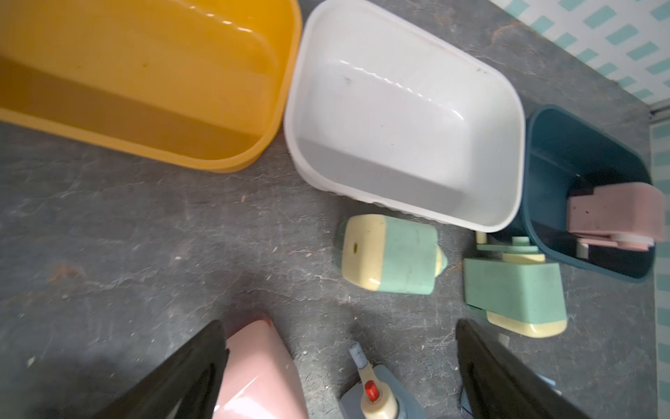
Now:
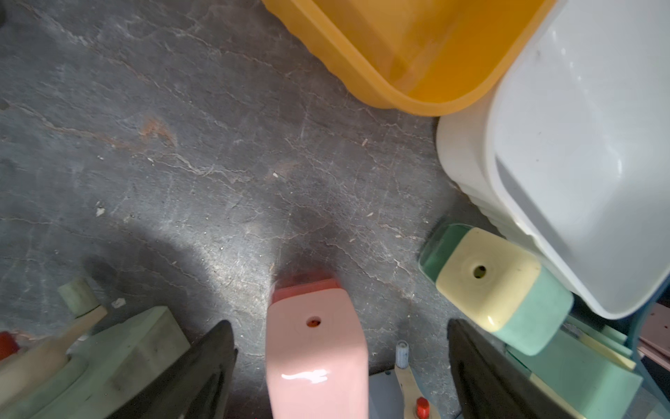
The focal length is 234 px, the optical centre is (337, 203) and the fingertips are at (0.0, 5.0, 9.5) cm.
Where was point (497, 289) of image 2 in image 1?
[362, 254]
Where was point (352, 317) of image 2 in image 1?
[261, 335]
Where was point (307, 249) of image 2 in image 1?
[232, 304]
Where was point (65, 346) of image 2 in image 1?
out of view
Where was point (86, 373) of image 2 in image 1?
out of view
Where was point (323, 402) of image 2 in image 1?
out of view
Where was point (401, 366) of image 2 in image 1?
[361, 366]
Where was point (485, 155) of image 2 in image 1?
[300, 167]
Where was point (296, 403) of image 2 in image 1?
out of view
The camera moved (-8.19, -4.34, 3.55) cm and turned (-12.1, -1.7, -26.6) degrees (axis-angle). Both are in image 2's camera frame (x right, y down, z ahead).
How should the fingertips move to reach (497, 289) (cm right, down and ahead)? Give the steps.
In image 1: (362, 254)
Lens distortion: small
With the camera's turn undone = (362, 254) rotated by (12.1, 1.7, 26.6) degrees = (354, 213)
Parallax in x = 354 - 497 = -143 px
Pixels from centre = 354 - 337 = 17 px
Depth = (focal length × move right - pixels from centre × move ahead) / parallax = (234 × (-8.19) - 17 × 3.55) / (-143) = (-1916.46 - 60.35) / (-143) = -1976.81 / (-143) = 13.8 cm
Right of the camera ≈ 9.4 cm
Down from the camera ≈ 4.8 cm
From the fingertips = (right, down, depth) - fingertips = (9.4, 4.8, 13.8) - (0.0, 5.0, 9.5) = (9.4, -0.2, 4.3) cm
Is that point where the fingertips would close? no
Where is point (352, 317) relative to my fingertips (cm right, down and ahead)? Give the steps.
In image 1: (261, 335)
Lens distortion: small
With the camera's turn undone = (261, 335) rotated by (12.1, 1.7, 26.6) degrees = (238, 236)
Parallax in x = 238 - 352 = -114 px
Pixels from centre = 238 - 337 = -99 px
Depth = (focal length × move right - pixels from centre × move ahead) / parallax = (234 × (-8.19) - (-99) × 3.55) / (-114) = (-1916.46 - (-351.45)) / (-114) = -1565.01 / (-114) = 13.7 cm
Right of the camera ≈ 0.9 cm
Down from the camera ≈ 6.3 cm
From the fingertips = (right, down, depth) - fingertips = (0.9, 6.3, 13.7) - (0.0, 5.0, 9.5) = (0.9, 1.3, 4.2) cm
Is that point where the fingertips would close? no
